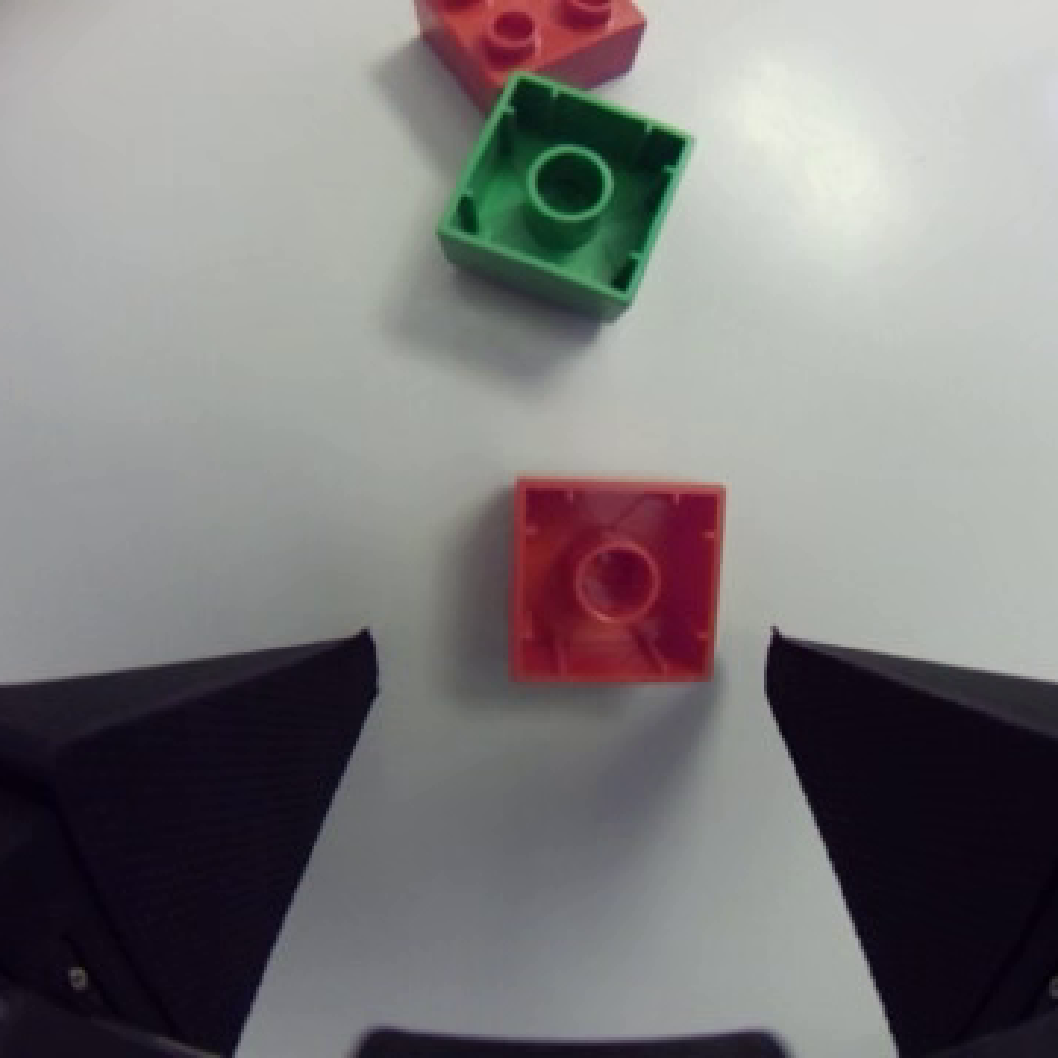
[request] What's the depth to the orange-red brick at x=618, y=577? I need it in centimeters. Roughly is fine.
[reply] Looking through the camera, the orange-red brick at x=618, y=577 is about 10 cm away.
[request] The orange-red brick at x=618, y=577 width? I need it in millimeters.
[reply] Edge to edge, the orange-red brick at x=618, y=577 spans 32 mm.
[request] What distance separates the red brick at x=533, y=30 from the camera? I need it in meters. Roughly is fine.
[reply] Relative to the camera, the red brick at x=533, y=30 sits at a depth of 0.09 m.
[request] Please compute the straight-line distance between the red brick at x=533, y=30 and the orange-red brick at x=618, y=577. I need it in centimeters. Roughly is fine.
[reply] The Euclidean distance from the red brick at x=533, y=30 to the orange-red brick at x=618, y=577 measures 9 cm.
